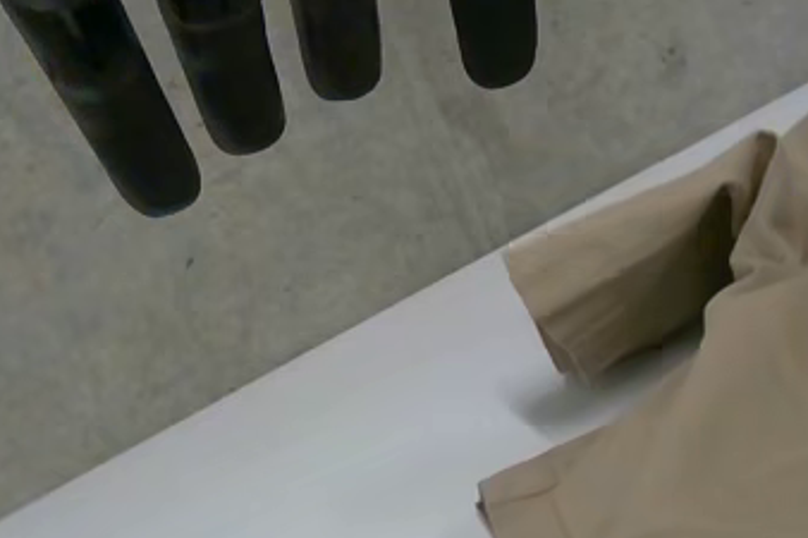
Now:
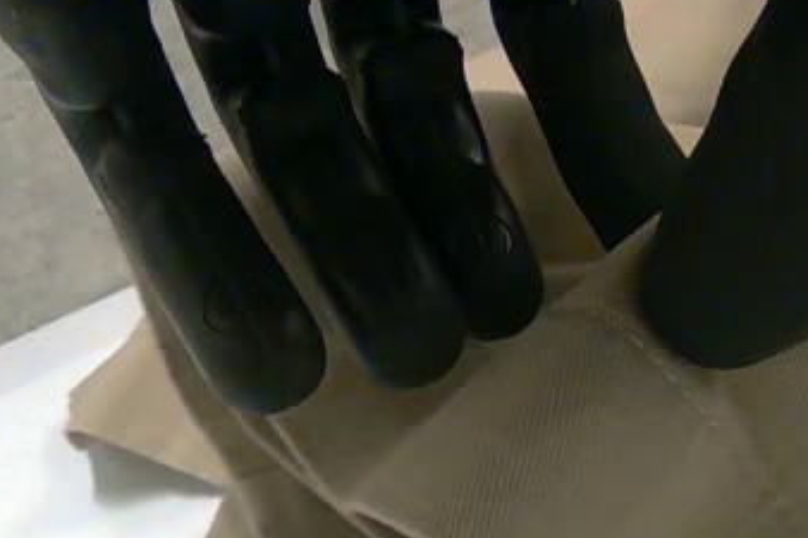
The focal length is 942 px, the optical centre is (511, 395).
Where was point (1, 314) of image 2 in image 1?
[208, 379]
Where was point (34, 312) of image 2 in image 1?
[234, 375]
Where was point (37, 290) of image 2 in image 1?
[236, 357]
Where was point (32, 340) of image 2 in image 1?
[241, 402]
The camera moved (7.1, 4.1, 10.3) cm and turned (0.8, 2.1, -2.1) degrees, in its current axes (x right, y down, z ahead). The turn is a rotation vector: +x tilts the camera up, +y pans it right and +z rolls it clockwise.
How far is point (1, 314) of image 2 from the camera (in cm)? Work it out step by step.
Same point in image 1: (208, 379)
Lens distortion: small
Corrected for the turn = (208, 379) rotated by (-0.8, -2.1, 2.1) degrees = (170, 380)
Disparity in x = 170 - 1 = 169 px
Pixels from centre = 170 - 511 = -341 px
Depth = (focal length * move right - pixels from centre * move ahead) / disparity = (942 * 7.1 - (-341) * 10.3) / 169 = (6688.2 - (-3512.3)) / 169 = 10200.5 / 169 = 60.4 cm
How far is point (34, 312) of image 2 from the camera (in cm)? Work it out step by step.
Same point in image 1: (234, 375)
Lens distortion: small
Corrected for the turn = (234, 375) rotated by (-0.8, -2.1, 2.1) degrees = (197, 377)
Disparity in x = 197 - 34 = 163 px
Pixels from centre = 197 - 511 = -314 px
Depth = (focal length * move right - pixels from centre * move ahead) / disparity = (942 * 7.1 - (-314) * 10.3) / 163 = (6688.2 - (-3234.2)) / 163 = 9922.4 / 163 = 60.9 cm
